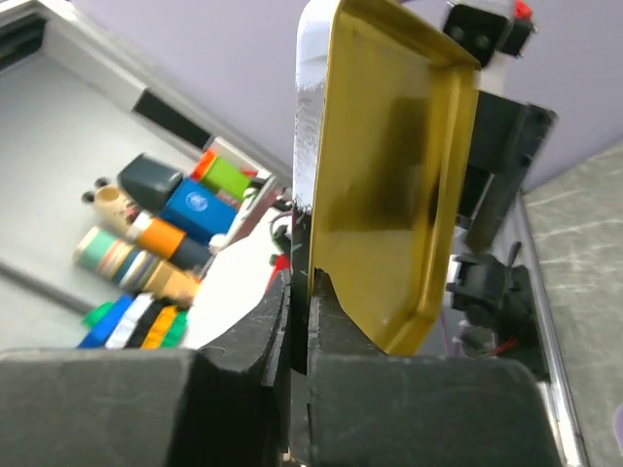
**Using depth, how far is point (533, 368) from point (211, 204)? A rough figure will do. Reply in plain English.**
In the real scene, point (533, 368) and point (211, 204) are separated by 103 in, point to point.

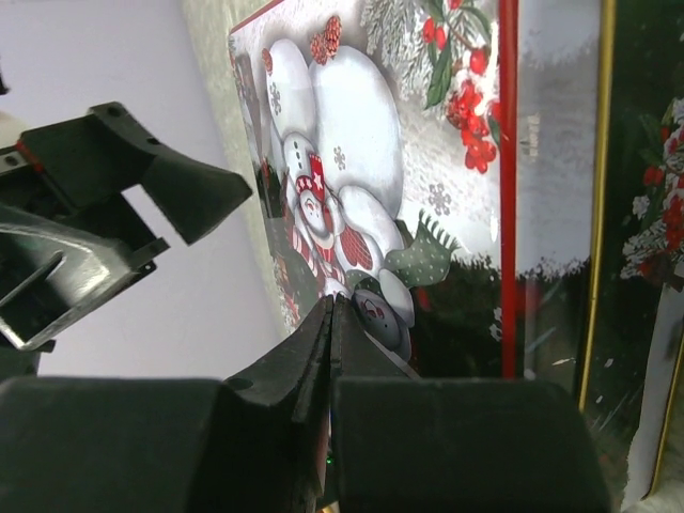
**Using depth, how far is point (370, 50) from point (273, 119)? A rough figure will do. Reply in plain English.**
In the real scene, point (370, 50) and point (273, 119) are separated by 3 in, point to point.

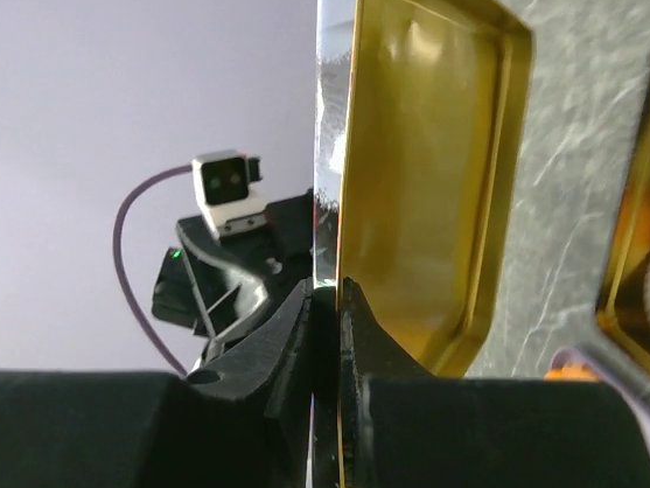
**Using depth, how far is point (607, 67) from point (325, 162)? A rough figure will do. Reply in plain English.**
In the real scene, point (607, 67) and point (325, 162) are separated by 12 in, point to point.

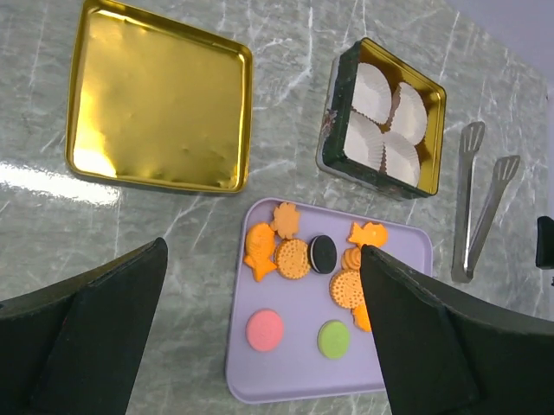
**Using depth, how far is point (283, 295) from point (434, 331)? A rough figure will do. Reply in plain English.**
In the real scene, point (283, 295) and point (434, 331) are separated by 13 in, point to point.

